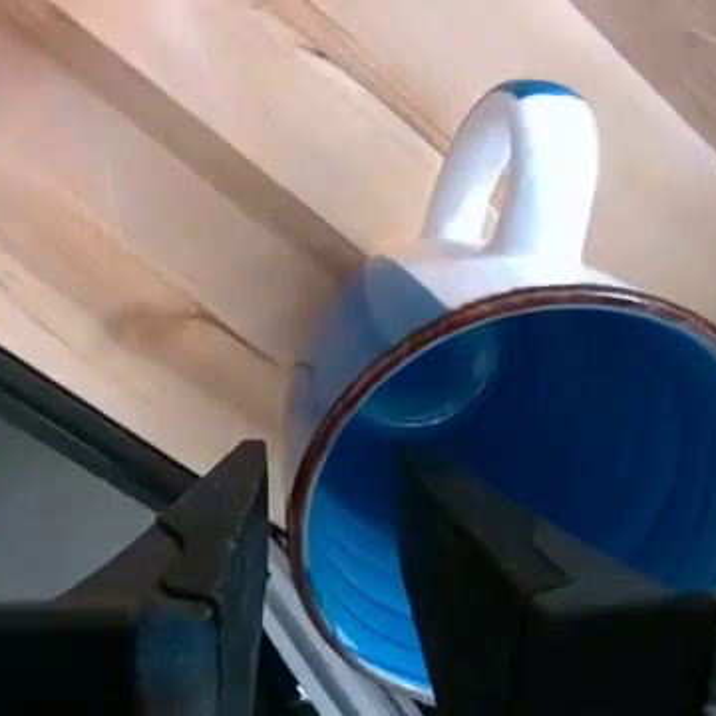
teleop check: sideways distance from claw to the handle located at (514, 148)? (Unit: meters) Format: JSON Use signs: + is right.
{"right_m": 0.033}

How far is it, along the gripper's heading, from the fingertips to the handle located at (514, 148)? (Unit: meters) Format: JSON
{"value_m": 0.029}

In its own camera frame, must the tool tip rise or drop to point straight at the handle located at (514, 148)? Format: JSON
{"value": "up"}

